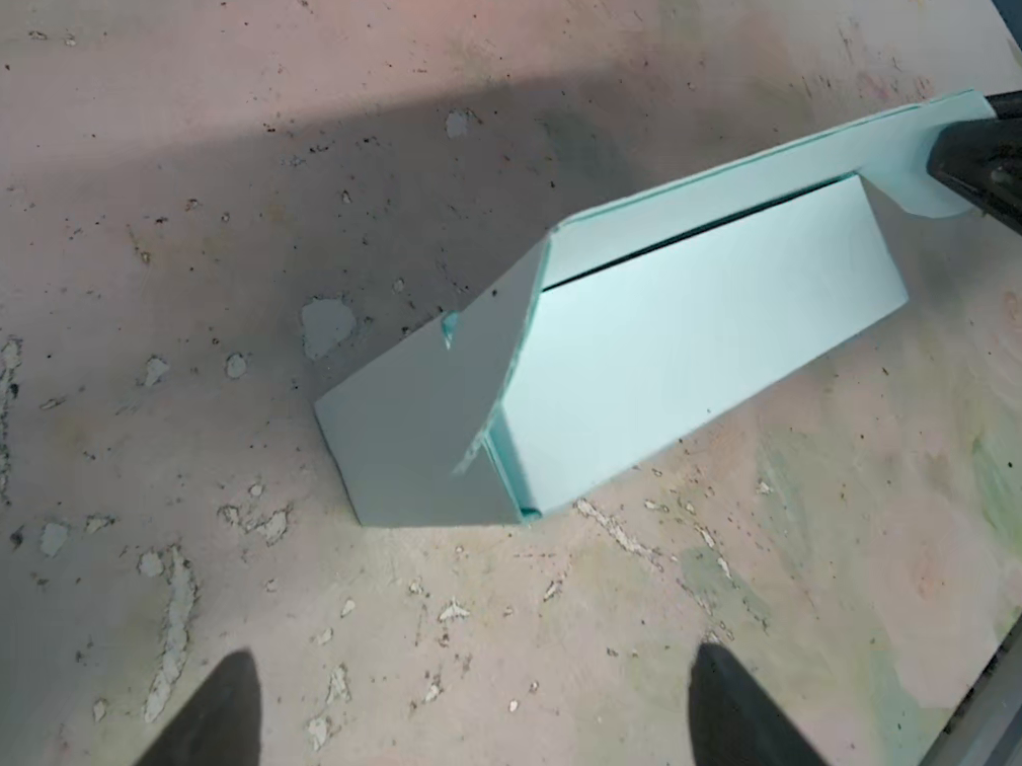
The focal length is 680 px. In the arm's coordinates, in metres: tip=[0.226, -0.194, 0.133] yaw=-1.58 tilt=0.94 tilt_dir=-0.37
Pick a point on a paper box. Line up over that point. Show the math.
Paper box: at (661, 336)
Spot straight below the gripper: (273, 634)
Error right in the picture ≈ 0.055 m
Error up in the picture ≈ 0.058 m
Picture right, in the arm's axes = (cos(yaw), sin(yaw)) = (cos(-1.58), sin(-1.58)) = (-0.009, -1.000)
Picture up, in the arm's axes = (-sin(yaw), cos(yaw)) = (1.000, -0.009)
Move = error right * picture right + error up * picture up = 0.055 * (-0.009, -1.000) + 0.058 * (1.000, -0.009) = (0.058, -0.056) m
Target = tip + move = (0.226, -0.194) + (0.058, -0.056) = (0.284, -0.250) m
Length of the move = sqrt(0.058^2 + (-0.056)^2) = 0.081 m
Already lined up (within 0.02 m)? 0.081 >= 0.02, so no
